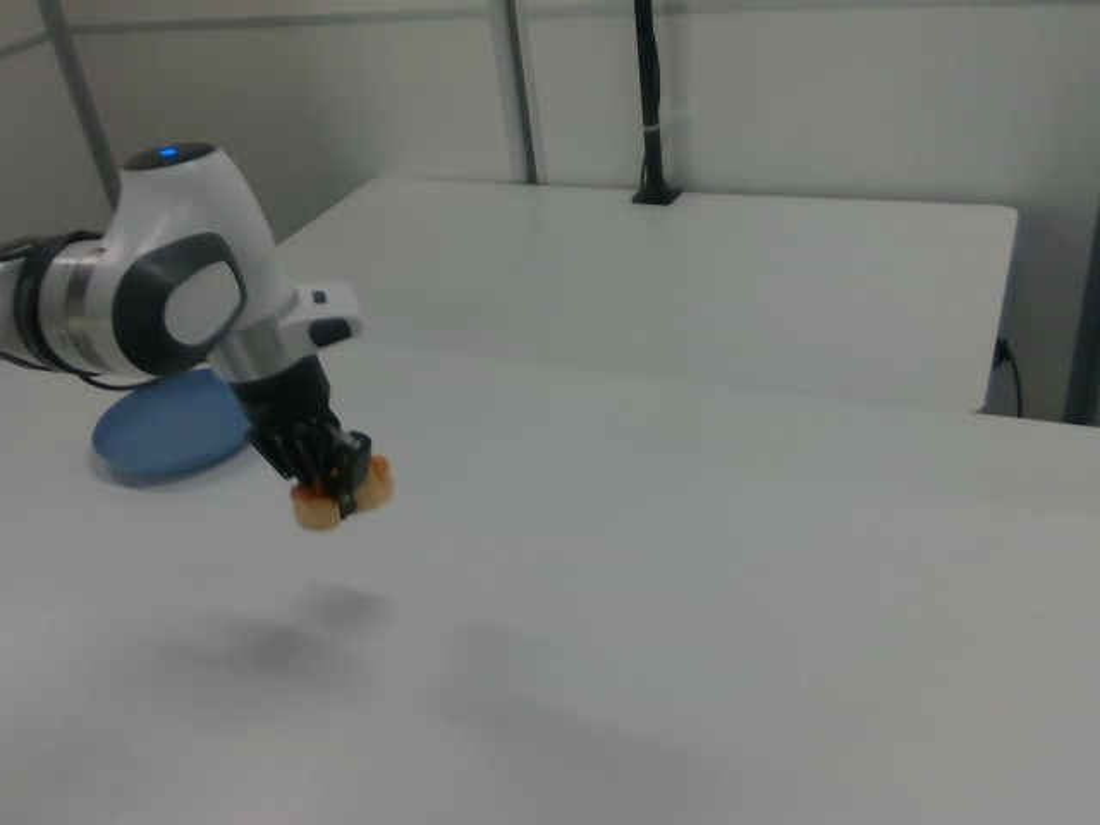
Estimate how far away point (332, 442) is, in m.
0.908
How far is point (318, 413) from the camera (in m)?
0.878
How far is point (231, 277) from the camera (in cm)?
75.2
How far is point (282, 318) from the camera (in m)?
0.820
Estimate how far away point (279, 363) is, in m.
0.830
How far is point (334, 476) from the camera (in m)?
0.931
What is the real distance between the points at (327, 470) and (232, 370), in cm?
13.7
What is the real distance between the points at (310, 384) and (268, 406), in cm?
3.8
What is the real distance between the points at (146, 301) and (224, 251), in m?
0.075
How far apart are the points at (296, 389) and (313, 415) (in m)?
0.030
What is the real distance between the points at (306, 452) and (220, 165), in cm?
26.0
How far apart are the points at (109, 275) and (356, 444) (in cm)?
25.7
